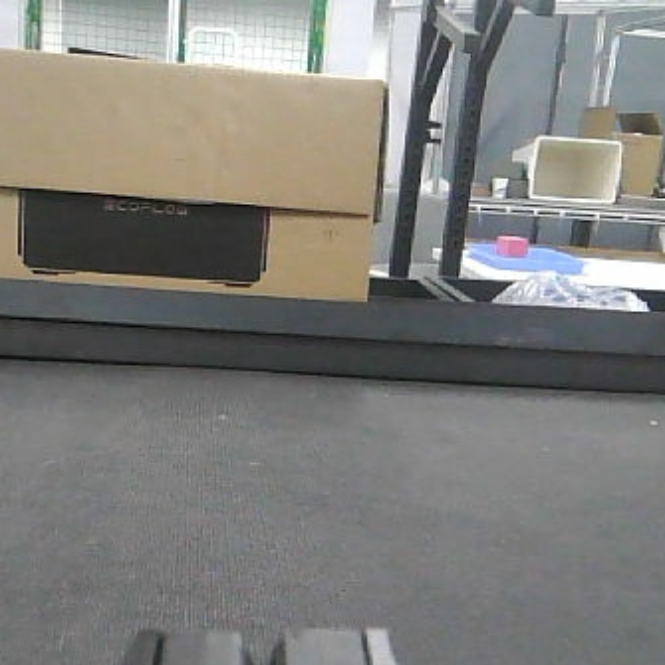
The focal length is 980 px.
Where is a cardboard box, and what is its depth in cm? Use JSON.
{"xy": [70, 167], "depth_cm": 93.3}
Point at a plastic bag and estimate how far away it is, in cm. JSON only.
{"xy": [550, 290], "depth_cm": 172.7}
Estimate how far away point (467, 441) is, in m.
0.80
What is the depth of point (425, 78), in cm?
182.8
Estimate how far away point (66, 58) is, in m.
0.92
